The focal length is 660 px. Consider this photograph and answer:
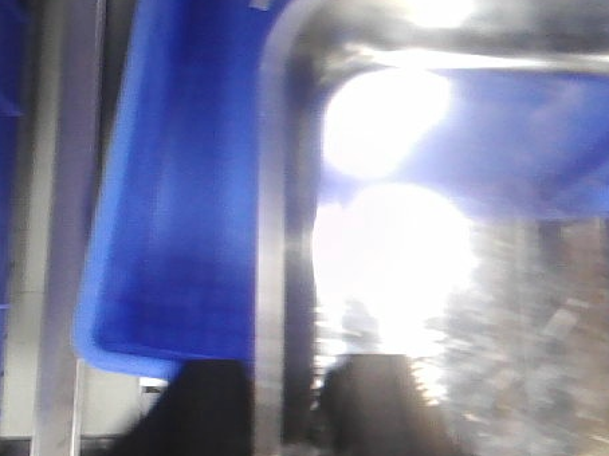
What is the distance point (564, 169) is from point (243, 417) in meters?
0.151

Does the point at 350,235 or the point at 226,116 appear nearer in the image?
the point at 350,235

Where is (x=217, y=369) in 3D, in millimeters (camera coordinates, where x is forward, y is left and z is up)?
(114, 15, -24)

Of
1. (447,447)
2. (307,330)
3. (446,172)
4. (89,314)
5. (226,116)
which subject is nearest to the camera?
(447,447)

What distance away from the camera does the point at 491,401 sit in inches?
8.20

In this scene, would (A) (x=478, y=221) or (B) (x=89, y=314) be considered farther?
(B) (x=89, y=314)

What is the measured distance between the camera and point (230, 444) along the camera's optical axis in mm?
95

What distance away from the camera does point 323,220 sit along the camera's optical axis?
0.191 m

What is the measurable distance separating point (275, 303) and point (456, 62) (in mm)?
73

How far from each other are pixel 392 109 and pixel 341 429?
8.6 centimetres

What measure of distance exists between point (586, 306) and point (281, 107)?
0.425 feet

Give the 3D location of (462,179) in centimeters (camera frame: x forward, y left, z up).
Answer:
(20.3, -4.8, 1.5)

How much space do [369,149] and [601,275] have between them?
0.311 ft

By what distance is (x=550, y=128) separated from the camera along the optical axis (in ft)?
0.607

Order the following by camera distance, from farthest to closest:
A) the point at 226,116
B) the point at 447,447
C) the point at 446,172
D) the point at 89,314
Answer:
the point at 226,116
the point at 89,314
the point at 446,172
the point at 447,447

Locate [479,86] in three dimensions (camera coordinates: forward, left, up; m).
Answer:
(0.163, -0.043, 0.035)

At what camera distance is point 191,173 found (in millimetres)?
676

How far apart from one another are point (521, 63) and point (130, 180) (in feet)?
1.155

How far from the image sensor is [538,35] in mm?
153

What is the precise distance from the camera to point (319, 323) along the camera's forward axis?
0.563 feet

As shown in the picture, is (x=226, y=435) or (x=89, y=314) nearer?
(x=226, y=435)

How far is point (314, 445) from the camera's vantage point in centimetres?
12.2

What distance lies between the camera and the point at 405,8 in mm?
142
